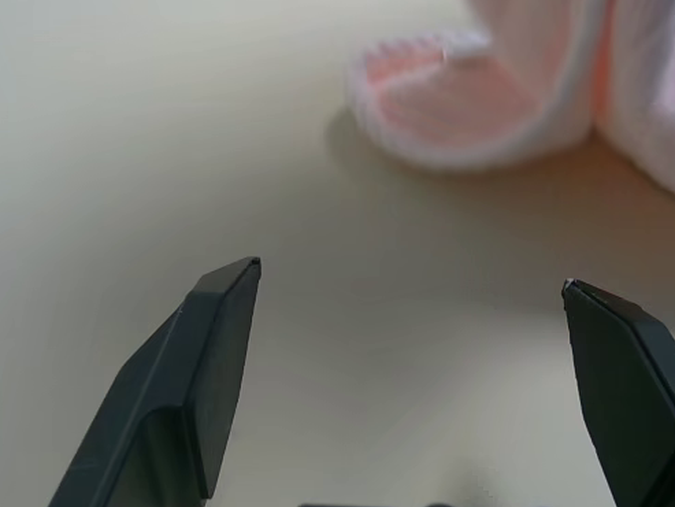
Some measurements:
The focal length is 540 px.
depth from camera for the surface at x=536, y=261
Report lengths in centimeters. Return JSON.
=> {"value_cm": 19.8}
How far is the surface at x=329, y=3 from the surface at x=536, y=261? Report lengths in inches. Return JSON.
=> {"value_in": 7.9}
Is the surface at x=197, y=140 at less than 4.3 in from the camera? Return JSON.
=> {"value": false}
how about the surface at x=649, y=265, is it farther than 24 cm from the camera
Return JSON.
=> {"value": false}
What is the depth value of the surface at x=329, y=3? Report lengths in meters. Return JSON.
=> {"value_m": 0.312}
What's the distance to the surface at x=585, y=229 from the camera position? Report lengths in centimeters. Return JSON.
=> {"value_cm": 20.4}
